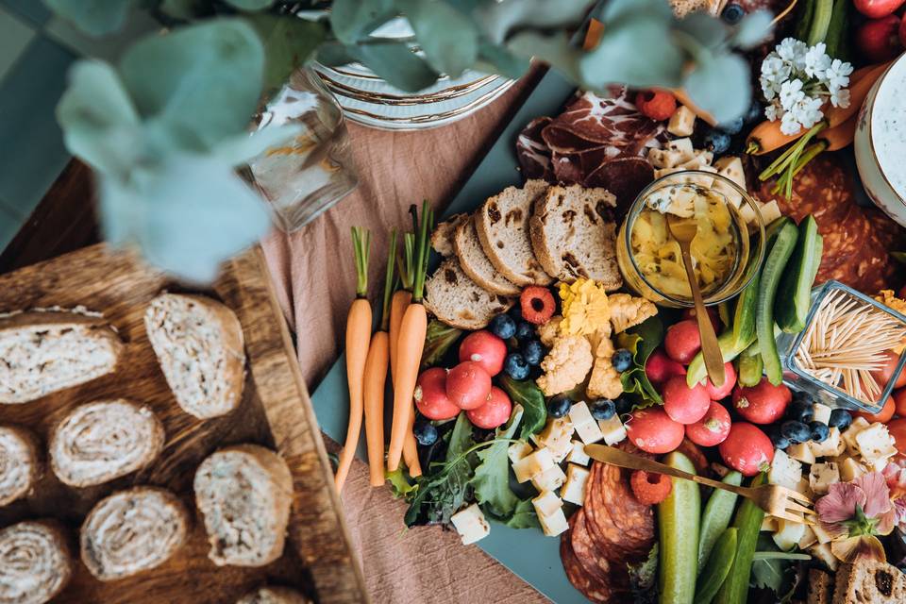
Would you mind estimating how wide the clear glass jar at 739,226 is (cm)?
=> ~9.1 centimeters
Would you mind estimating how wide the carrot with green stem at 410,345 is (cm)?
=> ~1.7 centimeters
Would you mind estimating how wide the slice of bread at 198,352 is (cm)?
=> ~4.9 centimeters
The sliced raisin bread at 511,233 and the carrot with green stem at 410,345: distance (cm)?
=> ~10.5 centimeters
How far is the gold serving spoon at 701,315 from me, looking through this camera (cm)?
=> ~59.4 centimeters
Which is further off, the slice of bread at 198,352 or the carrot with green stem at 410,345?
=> the carrot with green stem
